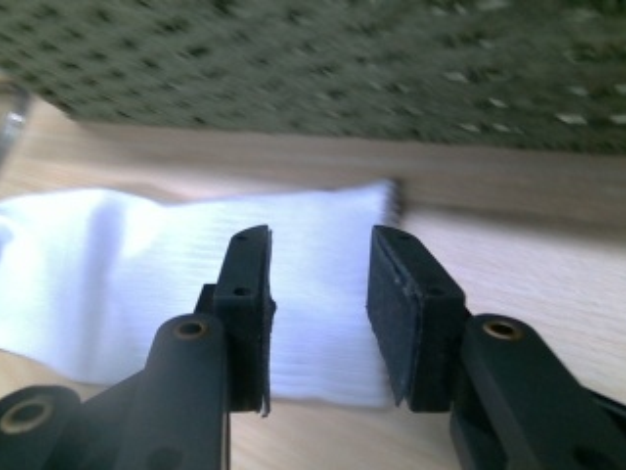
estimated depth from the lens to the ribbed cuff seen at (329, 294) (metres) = 0.142
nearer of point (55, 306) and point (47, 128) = point (55, 306)
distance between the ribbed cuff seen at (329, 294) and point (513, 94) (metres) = 0.078
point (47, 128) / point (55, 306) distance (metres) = 0.130
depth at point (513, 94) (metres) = 0.111
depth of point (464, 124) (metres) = 0.129
